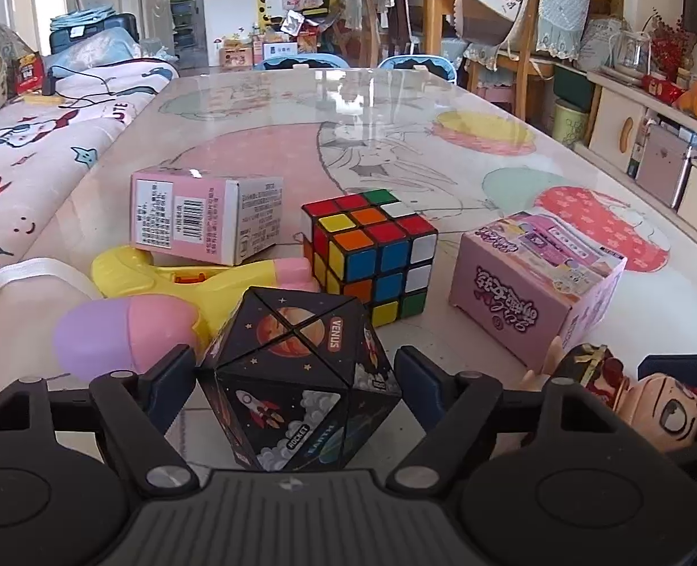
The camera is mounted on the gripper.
Estimate the camera's range to the surface at <28, 91>. Answer: 105.4 centimetres.
Give me the range from the camera to the surface at <1, 247>. Answer: About 37.7 centimetres from the camera.
Does the camera see the surface at <188, 185> at a greater distance than the surface at <390, 135>? (Y/N) Answer: N.
